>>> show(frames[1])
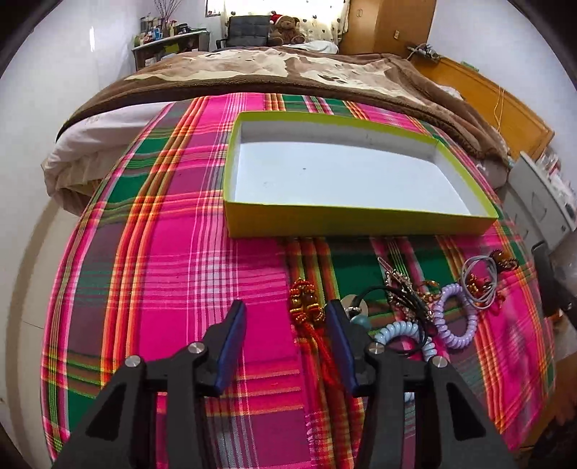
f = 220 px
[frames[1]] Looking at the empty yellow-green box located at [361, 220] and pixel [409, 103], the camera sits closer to the empty yellow-green box located at [361, 220].
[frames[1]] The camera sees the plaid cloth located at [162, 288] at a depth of 12.5 centimetres.
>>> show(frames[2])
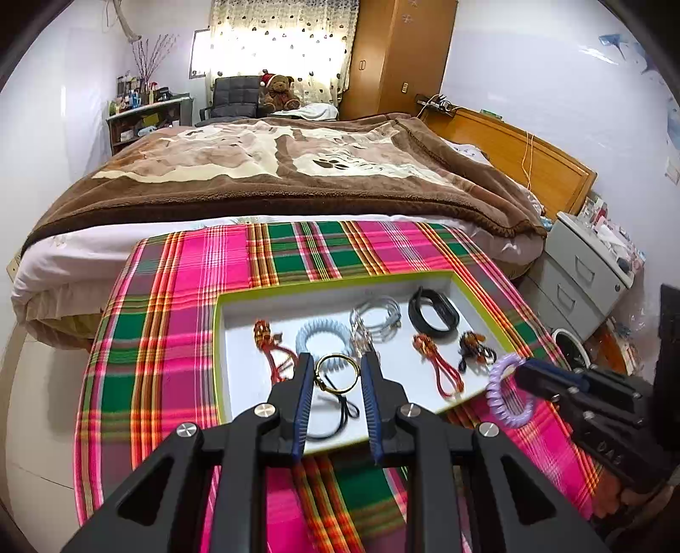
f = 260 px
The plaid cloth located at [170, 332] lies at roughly 22.1 centimetres from the camera.
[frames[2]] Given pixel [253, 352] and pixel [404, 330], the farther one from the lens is pixel [404, 330].
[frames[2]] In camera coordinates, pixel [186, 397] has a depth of 18.0 centimetres.
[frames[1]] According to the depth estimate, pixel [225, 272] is 13.6 centimetres from the camera.
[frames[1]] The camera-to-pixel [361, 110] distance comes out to 32.4 centimetres.
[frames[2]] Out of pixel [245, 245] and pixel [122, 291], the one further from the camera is pixel [245, 245].
